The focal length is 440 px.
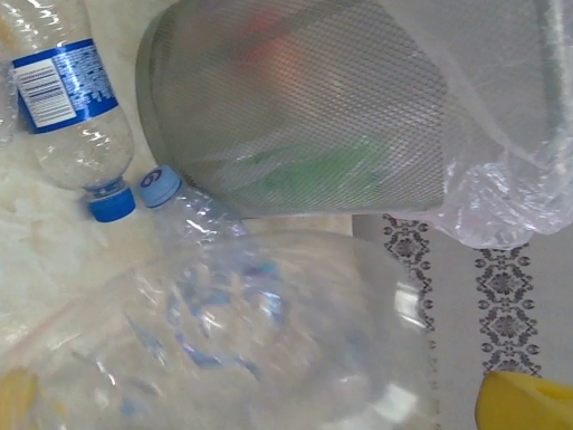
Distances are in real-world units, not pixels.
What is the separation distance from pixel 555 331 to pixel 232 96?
0.542 metres

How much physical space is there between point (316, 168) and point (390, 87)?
8.2 cm

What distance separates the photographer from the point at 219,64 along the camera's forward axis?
12.08 inches

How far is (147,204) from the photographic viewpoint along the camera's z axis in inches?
12.61

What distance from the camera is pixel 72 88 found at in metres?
0.243

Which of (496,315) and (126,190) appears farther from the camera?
(496,315)

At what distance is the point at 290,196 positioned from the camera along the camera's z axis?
0.353m

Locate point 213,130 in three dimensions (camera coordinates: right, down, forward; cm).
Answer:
(-5.4, -6.3, 32.5)

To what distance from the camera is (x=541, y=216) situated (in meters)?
0.257

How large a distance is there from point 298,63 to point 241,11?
61mm

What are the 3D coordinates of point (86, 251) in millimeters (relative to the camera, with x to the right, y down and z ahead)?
(-140, 26, 296)

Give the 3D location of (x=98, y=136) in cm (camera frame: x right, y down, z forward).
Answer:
(-11.4, -4.7, 26.0)

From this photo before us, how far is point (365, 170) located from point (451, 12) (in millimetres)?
112

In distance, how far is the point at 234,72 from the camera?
30.1cm

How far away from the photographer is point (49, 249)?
274 millimetres

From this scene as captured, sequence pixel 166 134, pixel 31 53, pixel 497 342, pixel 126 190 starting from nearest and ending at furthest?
pixel 31 53, pixel 126 190, pixel 166 134, pixel 497 342

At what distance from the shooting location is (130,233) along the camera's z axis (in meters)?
0.332

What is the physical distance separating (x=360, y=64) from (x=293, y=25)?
0.051 m

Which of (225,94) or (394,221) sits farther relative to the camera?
(394,221)

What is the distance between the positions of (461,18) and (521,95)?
4.4 centimetres

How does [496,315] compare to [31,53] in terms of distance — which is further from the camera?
[496,315]

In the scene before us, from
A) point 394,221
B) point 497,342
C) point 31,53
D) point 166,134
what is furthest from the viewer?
point 394,221

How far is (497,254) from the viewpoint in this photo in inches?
25.37
